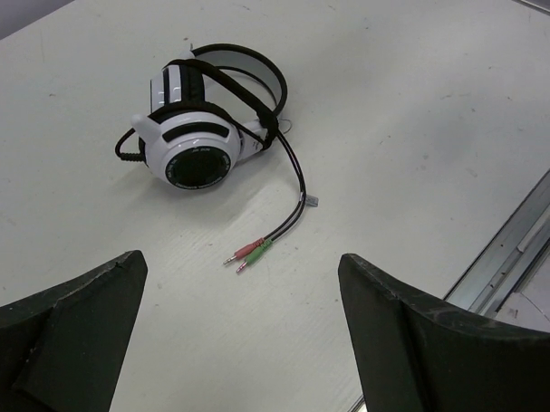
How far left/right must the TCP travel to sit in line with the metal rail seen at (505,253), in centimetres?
25.7 centimetres to the right
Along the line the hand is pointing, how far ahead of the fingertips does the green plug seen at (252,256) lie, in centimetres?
12.0 centimetres
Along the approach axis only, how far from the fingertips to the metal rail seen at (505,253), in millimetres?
118 millimetres
